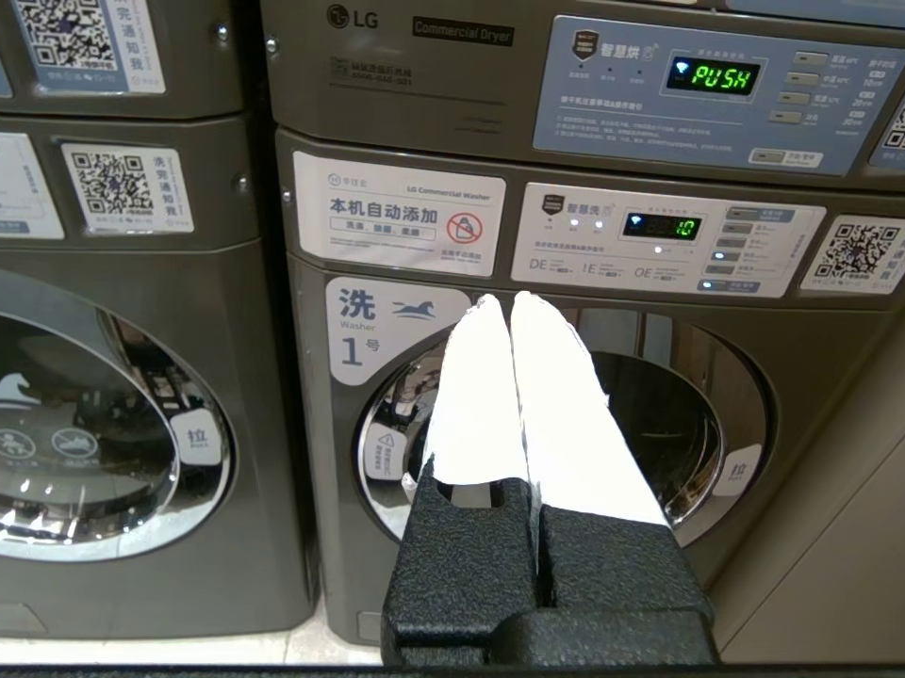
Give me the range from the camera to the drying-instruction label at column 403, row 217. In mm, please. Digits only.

565

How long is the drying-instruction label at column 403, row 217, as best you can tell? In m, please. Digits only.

0.187

